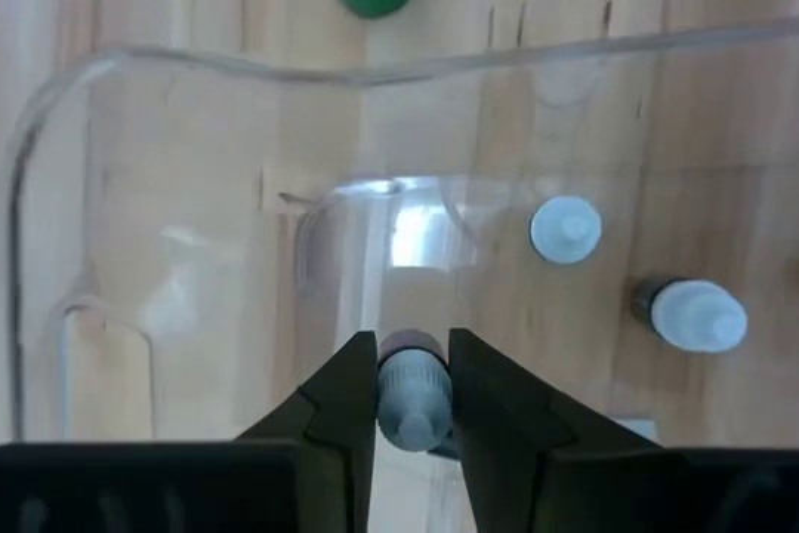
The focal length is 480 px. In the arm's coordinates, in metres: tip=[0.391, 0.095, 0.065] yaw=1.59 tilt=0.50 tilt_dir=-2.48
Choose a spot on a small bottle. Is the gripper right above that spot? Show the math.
Small bottle: pixel (687, 308)
Spot straight below the gripper: (418, 355)
Offset right in the image ≈ 0.061 m
Offset up in the image ≈ 0.010 m
Image right, in the arm's axes = (cos(yaw), sin(yaw)) = (cos(1.59), sin(1.59)) = (-0.019, 1.000)
Image up, in the arm's axes = (-sin(yaw), cos(yaw)) = (-1.000, -0.019)
Move = offset right × image right + offset up × image up = 0.061 × (-0.019, 1.000) + 0.010 × (-1.000, -0.019) = (-0.011, 0.061) m
Goal = tip + move = (0.391, 0.095) + (-0.011, 0.061) = (0.380, 0.156) m
Length of the move = √((-0.011)² + 0.061²) = 0.062 m
Lined up (within 0.02 m)? 0.062 ≥ 0.02, so no
